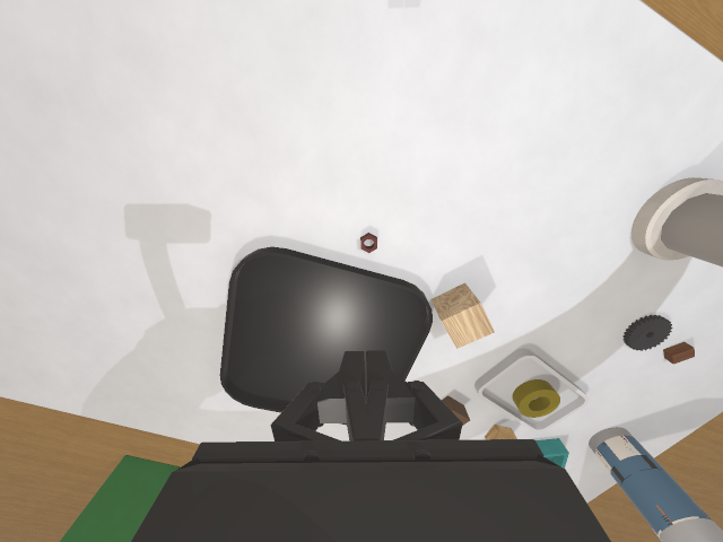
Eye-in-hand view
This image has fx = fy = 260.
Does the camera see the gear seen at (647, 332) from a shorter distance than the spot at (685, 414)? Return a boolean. True
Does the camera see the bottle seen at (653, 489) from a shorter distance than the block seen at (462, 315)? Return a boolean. False
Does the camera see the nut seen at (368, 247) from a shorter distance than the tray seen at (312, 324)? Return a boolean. True
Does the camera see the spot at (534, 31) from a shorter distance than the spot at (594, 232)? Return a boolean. True
